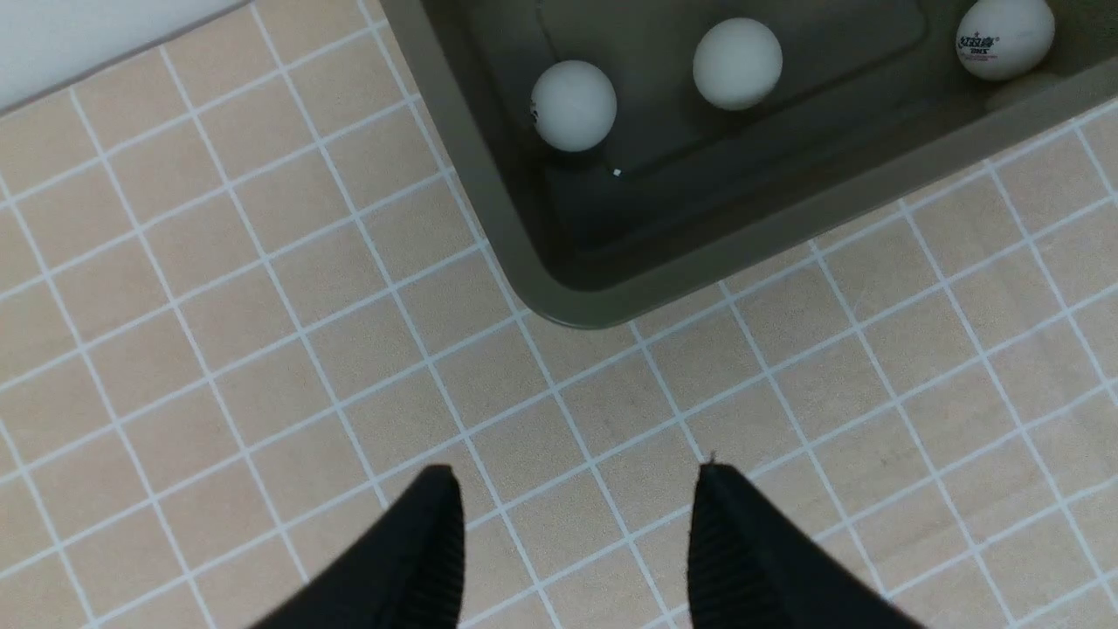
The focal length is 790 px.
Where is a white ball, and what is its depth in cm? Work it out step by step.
Location: (739, 59)
Edges: (707, 33), (767, 94)
Apparent size = √((767 − 707)² + (94 − 33)²) = 86 px
Real size ≈ 3.9 cm
Depth = focal length × real size / apparent size = 790 × 3.9 / 86 = 35.8 cm
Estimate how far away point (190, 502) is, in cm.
37.3
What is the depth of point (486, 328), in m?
0.38
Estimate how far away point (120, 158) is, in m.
0.38
